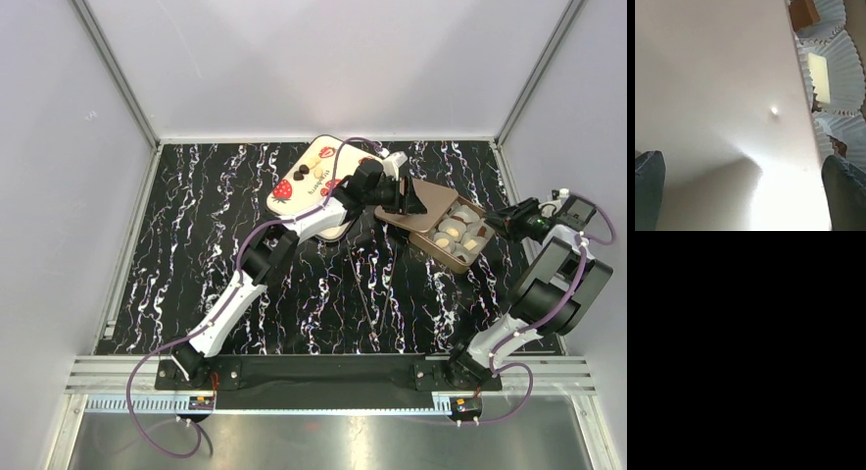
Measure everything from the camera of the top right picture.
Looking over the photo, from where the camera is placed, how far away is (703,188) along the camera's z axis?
15.8 centimetres

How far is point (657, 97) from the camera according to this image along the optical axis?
0.153 metres

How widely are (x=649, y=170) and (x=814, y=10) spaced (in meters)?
0.219

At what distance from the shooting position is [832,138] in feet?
0.987

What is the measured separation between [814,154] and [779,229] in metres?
0.037

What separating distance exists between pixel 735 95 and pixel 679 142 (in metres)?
0.031

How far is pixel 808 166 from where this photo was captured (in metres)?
0.185

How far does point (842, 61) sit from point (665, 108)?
0.190 meters

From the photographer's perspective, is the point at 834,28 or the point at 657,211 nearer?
the point at 657,211

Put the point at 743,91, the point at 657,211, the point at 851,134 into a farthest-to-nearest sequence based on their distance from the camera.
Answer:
the point at 851,134, the point at 743,91, the point at 657,211

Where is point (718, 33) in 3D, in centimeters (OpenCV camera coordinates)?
(-1.3, -3.4, 17.0)

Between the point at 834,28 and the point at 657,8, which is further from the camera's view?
the point at 834,28

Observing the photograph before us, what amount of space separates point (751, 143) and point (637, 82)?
0.052 m

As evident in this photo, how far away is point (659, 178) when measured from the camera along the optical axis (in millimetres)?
145

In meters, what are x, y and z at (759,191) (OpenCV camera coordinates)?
(0.004, 0.031, 0.171)

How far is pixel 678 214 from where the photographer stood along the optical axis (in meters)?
0.152

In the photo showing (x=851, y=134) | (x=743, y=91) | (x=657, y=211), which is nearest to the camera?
(x=657, y=211)

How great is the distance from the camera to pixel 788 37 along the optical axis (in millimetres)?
190

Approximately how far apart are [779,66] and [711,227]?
0.075 metres

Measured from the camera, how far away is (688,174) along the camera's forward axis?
0.156m

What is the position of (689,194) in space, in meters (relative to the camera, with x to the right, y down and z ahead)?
(-0.023, 0.029, 0.155)

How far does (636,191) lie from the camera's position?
0.375 feet
